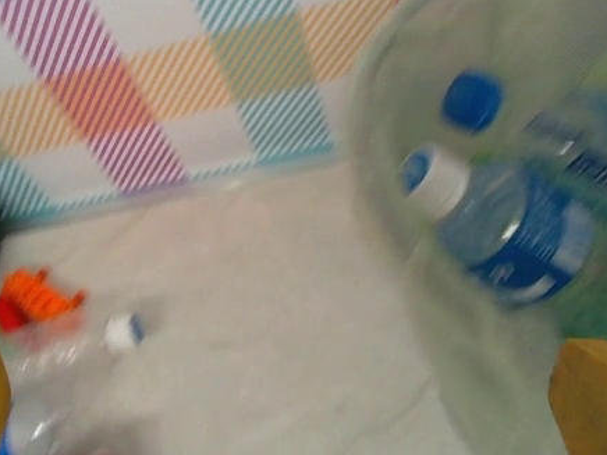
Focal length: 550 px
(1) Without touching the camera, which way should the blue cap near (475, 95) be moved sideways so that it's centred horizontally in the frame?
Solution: Left
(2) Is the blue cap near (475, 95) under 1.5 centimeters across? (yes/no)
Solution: No
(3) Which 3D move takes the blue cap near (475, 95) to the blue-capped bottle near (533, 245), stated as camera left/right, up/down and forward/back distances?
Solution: 1.0 centimeters to the right, then 7.7 centimeters down, then 4.8 centimeters back
